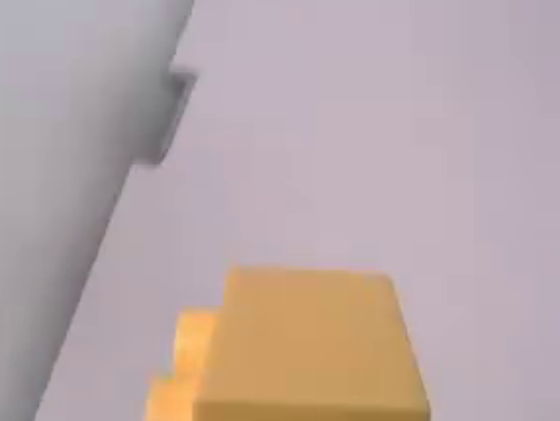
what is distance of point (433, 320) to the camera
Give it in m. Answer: Roughly 0.332 m.
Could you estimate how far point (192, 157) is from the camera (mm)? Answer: Depth: 465 mm.
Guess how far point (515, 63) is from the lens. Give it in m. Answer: Looks like 0.345 m.
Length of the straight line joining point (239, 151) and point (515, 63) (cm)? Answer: Looks like 16.4 cm.
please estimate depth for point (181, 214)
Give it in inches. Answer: 17.9 in or so.
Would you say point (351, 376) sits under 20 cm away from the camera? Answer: yep
